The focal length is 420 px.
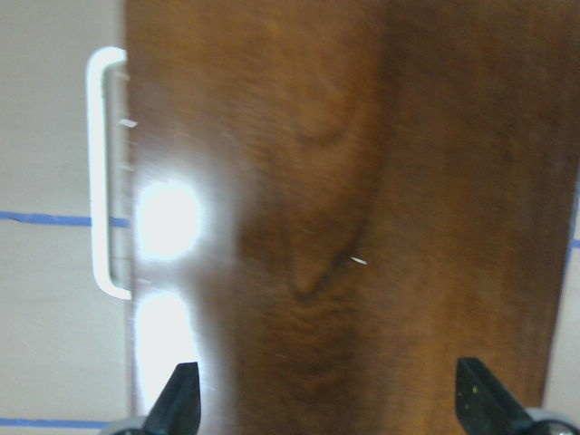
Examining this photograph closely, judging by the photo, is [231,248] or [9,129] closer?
[231,248]

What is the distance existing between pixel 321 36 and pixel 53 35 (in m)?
0.321

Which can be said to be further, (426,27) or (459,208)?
(459,208)

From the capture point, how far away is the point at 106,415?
0.510 metres

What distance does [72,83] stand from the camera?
41.9 cm

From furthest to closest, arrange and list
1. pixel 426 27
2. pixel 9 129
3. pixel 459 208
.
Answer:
1. pixel 9 129
2. pixel 459 208
3. pixel 426 27

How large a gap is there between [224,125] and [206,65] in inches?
1.24

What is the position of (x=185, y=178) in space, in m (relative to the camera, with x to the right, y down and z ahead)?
(-0.061, -0.021, 0.230)

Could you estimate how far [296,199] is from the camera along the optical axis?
237mm

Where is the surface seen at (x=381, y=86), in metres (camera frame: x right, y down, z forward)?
(0.045, -0.070, 0.227)

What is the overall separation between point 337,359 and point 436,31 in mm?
195

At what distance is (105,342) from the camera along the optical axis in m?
0.486

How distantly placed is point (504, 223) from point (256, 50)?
0.170 m

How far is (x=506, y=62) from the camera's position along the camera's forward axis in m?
0.229

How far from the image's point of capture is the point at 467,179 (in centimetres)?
24.1

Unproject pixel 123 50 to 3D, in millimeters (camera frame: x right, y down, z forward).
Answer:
(-88, -85, 215)

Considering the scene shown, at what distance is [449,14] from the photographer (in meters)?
0.223

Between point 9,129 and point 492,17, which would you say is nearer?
point 492,17

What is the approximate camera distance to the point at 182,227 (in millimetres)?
236

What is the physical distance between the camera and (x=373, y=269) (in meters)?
0.248

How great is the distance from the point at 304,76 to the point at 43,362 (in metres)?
0.466

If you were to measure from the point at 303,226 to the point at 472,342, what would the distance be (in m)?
0.129

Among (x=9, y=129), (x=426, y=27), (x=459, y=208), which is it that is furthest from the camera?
(x=9, y=129)
